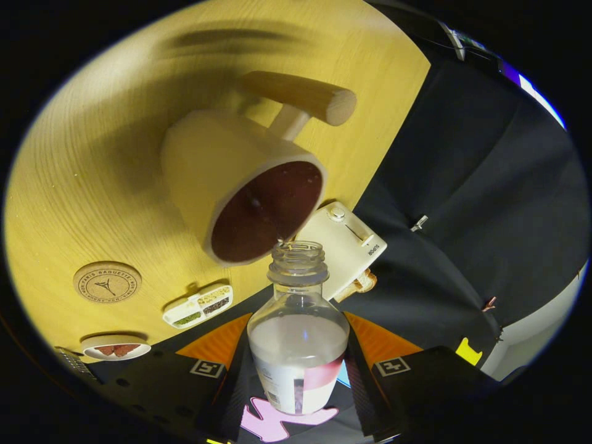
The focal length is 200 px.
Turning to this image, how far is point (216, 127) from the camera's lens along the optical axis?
8.7 centimetres

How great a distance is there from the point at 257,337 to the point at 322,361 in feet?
0.13

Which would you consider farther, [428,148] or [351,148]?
[428,148]

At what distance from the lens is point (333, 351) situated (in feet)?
0.28

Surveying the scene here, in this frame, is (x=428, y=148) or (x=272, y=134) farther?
(x=428, y=148)

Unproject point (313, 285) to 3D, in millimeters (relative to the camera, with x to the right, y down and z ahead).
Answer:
(9, 37, 99)

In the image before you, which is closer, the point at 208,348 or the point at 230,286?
the point at 208,348

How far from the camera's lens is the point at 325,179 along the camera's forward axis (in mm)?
112

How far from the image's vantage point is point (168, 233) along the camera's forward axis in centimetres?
19.4

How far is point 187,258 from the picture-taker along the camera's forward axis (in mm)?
244

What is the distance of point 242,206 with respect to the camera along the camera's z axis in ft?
0.47

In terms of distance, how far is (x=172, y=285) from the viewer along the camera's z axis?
257mm

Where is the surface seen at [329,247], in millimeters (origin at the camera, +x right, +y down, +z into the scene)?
(62, 54, 368)

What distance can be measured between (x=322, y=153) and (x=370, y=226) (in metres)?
0.78

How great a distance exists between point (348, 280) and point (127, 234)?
354 mm

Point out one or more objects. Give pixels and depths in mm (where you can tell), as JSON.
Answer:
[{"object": "cream cup", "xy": [246, 184]}, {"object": "clear uncapped bottle", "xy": [298, 333]}, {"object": "round cork coaster", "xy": [106, 281]}, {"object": "knob", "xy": [337, 214], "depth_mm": 397}, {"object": "pale wooden table", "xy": [80, 184]}]

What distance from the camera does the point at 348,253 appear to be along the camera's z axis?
0.35 meters

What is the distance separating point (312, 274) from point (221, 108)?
0.16m
